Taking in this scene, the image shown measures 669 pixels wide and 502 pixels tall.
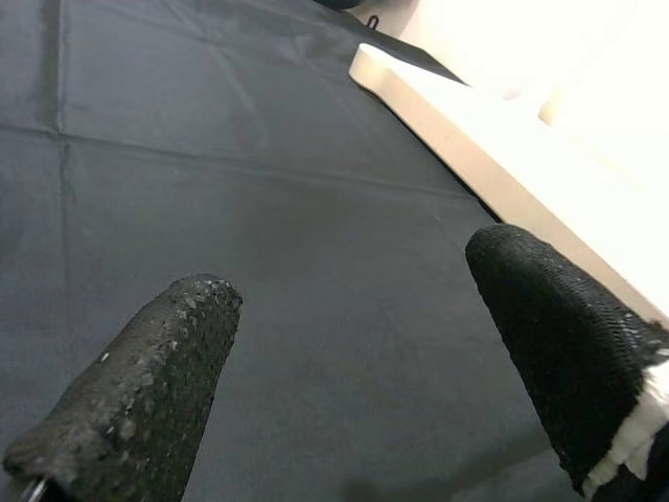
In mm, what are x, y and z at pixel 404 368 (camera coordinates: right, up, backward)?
(33, -60, -216)

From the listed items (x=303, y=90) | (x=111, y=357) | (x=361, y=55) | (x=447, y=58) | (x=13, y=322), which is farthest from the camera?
(x=447, y=58)

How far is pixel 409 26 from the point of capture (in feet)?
3.295

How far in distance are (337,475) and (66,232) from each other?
0.514ft

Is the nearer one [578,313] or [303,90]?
[578,313]

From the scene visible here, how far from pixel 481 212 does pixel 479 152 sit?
0.064m

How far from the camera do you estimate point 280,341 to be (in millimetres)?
194

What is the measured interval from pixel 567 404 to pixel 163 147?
0.259 metres

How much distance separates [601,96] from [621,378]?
79.5 cm

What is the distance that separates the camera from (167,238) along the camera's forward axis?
0.211 metres

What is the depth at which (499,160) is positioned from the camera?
411 mm

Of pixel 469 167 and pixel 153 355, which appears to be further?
pixel 469 167

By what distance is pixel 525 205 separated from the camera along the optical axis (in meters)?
0.384

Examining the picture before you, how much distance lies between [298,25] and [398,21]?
55.4 centimetres

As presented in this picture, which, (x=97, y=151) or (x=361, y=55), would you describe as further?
(x=361, y=55)

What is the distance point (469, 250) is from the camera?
0.103 metres

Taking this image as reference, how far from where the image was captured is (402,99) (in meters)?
0.492

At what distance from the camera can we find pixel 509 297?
85 mm

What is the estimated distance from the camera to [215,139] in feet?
0.964

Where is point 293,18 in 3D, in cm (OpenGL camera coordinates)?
(-6.3, 32.3, -58.2)

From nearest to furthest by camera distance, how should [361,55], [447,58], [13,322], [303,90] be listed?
[13,322], [303,90], [361,55], [447,58]

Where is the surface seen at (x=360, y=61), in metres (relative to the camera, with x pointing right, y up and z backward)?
(0.027, 0.236, -0.522)

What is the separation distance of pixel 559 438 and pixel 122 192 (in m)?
0.222
